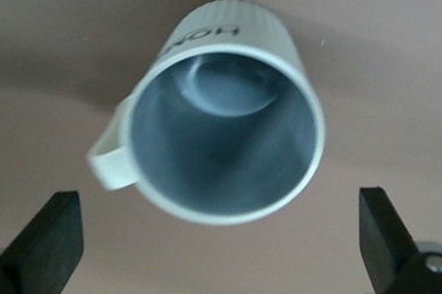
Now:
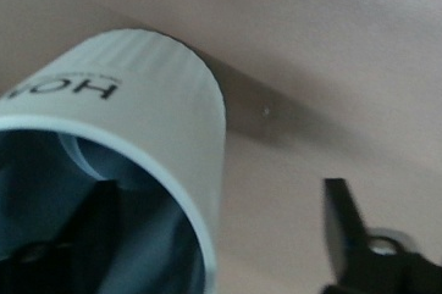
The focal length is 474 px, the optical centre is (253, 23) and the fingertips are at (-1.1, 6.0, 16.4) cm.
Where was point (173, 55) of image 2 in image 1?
[256, 10]
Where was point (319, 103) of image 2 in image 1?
[359, 31]
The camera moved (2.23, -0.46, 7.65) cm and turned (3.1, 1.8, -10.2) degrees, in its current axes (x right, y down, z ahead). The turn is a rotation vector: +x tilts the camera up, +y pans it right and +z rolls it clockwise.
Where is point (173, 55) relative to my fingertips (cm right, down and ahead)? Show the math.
Same point in image 1: (256, 10)
Lens distortion: small
Corrected for the turn = (256, 10) rotated by (-3.1, -1.8, 10.2) degrees = (241, 35)
Parallax in x = 241 - 173 = 68 px
Pixels from centre = 241 - 253 = -12 px
Depth = (focal length × move right - pixels from centre × move ahead) / parallax = (474 × 2.23 - (-12) × 7.65) / 68 = (1057.02 - (-91.8)) / 68 = 1148.82 / 68 = 16.9 cm
Right of the camera = (x - centre x) × depth / focal length = (173 - 253) × 16.9 / 474 = -2.9 cm
Down from the camera = (y - centre y) × depth / focal length = (55 - 23) × 16.9 / 474 = 1.1 cm
Offset = (right, down, depth) - fingertips = (-2.9, 1.1, 16.9) - (-1.1, 6.0, 16.4) = (-1.8, -4.9, 0.5) cm
If I closed now, would that point be between the fingertips? no
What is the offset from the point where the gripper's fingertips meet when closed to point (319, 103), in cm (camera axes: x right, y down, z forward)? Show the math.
Same point in image 1: (359, 31)
Lens distortion: small
Corrected for the turn = (359, 31) rotated by (-3.1, -1.8, 10.2) degrees = (339, 74)
Parallax in y = 74 - 103 = -29 px
Pixels from centre = 74 - 23 = 51 px
Depth = (focal length × move down - pixels from centre × move ahead) / parallax = (474 × (-0.46) - 51 × 7.65) / (-29) = (-218.04 - 390.15) / (-29) = -608.19 / (-29) = 21.0 cm
Right of the camera = (x - centre x) × depth / focal length = (319 - 253) × 21.0 / 474 = 2.9 cm
Down from the camera = (y - centre y) × depth / focal length = (103 - 23) × 21.0 / 474 = 3.5 cm
Offset = (right, down, depth) - fingertips = (2.9, 3.5, 21.0) - (-1.1, 6.0, 16.4) = (4.0, -2.5, 4.6) cm
If I closed now, would that point be between the fingertips? no
